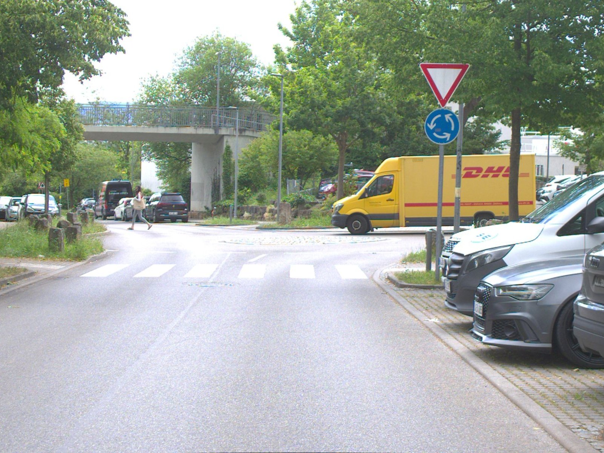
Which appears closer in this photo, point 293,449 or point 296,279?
point 293,449

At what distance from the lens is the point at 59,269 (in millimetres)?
25515

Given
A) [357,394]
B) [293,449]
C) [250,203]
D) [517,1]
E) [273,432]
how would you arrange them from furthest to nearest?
1. [250,203]
2. [517,1]
3. [357,394]
4. [273,432]
5. [293,449]

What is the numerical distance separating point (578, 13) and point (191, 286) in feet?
26.4

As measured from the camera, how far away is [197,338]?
47.4 ft

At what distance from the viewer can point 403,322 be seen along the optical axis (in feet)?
53.2

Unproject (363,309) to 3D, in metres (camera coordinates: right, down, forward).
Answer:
(0.86, 1.15, 18.16)

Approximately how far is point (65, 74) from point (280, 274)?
6224mm

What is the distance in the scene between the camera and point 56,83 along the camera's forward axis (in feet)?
69.8

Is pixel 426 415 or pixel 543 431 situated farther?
pixel 426 415

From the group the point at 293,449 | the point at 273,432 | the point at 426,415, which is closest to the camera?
the point at 293,449

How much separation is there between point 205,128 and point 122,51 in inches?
2177

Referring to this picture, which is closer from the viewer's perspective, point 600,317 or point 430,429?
point 430,429

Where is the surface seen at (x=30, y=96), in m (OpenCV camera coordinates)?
(-4.74, -2.25, 22.49)

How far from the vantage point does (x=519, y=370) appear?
11.5 metres

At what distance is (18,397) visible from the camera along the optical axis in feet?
33.1

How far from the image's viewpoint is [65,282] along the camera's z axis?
2300 centimetres

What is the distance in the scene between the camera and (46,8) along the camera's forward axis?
19.9 meters

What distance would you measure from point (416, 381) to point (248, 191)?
59792 millimetres

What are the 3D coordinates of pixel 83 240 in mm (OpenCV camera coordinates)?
(-5286, 343, 31255)

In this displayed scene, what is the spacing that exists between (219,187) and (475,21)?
2265 inches

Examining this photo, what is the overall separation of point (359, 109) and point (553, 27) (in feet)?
103

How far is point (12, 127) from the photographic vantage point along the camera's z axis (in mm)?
23995
